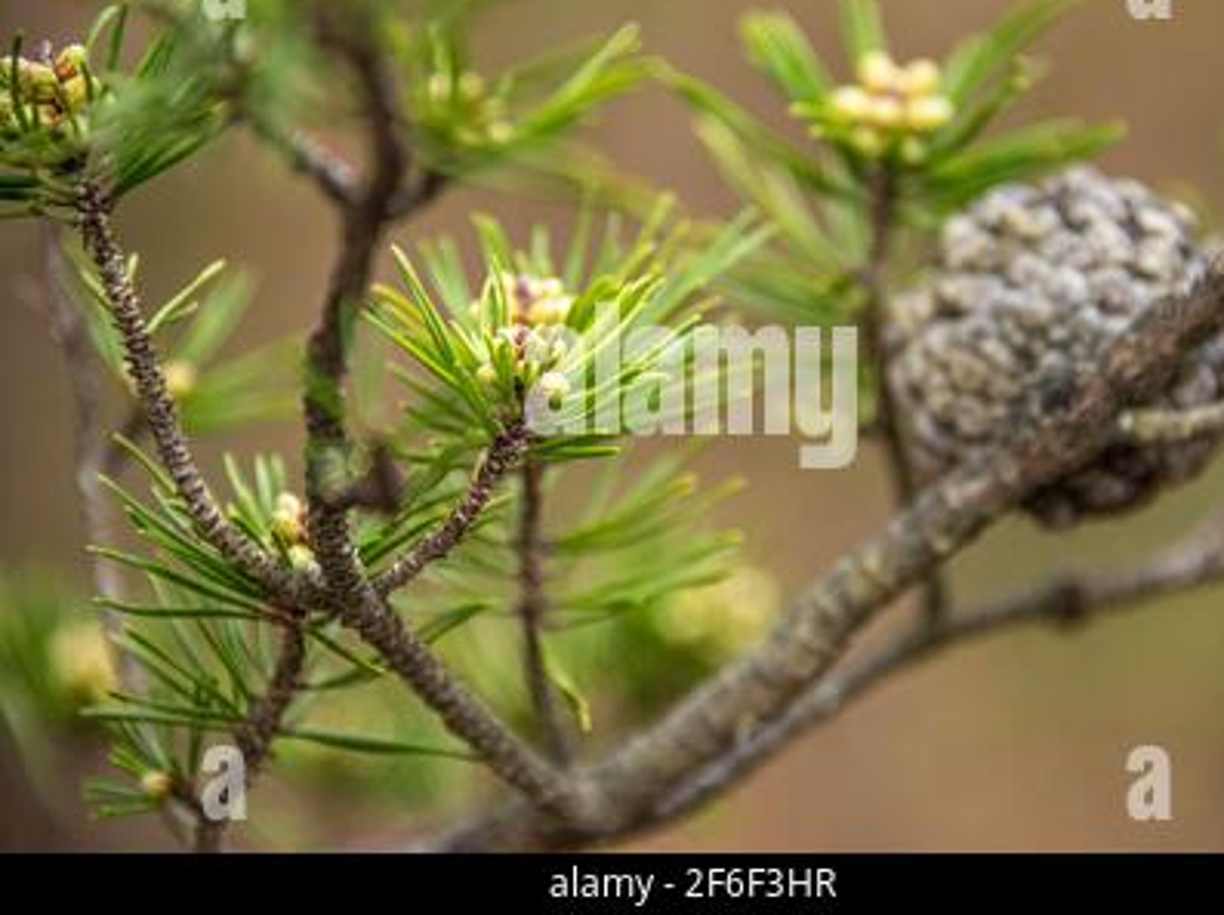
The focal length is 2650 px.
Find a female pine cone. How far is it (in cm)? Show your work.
Position in the image: (1046, 325)
Opposite edges: (901, 420), (1197, 244)
Span in the image = sqrt((1197 - 901)^2 + (420 - 244)^2) = 344 px
Real span: about 4.1 cm
Distance from the camera = focal length * real span / span in the image = 2650 * 4.1 / 344 = 31.6 cm
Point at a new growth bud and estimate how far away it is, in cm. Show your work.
Position in the image: (886, 109)
Opposite edges: (812, 127), (944, 97)
Span in the image = sqrt((944 - 812)^2 + (127 - 97)^2) = 135 px
Real span: about 1.6 cm
Distance from the camera = focal length * real span / span in the image = 2650 * 1.6 / 135 = 31.4 cm
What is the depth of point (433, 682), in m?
0.276
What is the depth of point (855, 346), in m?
0.333
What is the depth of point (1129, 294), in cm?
30.9
